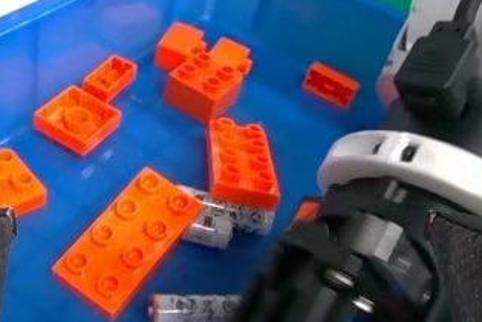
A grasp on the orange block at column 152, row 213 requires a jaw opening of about 30 millimetres.
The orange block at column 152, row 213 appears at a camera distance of 246 millimetres.
